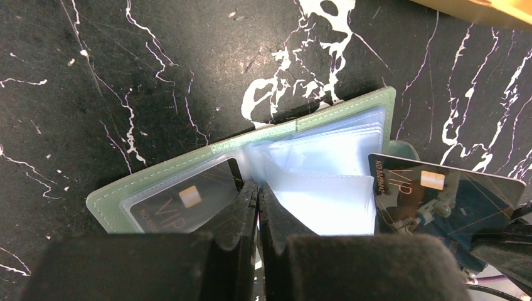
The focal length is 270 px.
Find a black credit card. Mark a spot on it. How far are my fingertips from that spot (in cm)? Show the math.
Where the fingertips would meet: at (256, 185), depth ≈ 14.9 cm
Black credit card: at (182, 207), depth ≈ 13.8 cm
Forward = object depth − fingertip depth = 13.8 − 14.9 = -1.1 cm
Right of the fingertips ≈ -3.8 cm
Down from the fingertips ≈ 1.0 cm
Straight-line distance = √(forward² + right² + down²) = √((-1.1)² + (-3.8)² + 1.0²) = 4.1 cm
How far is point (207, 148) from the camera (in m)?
0.13
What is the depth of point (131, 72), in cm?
10.1
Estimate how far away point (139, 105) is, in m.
0.11
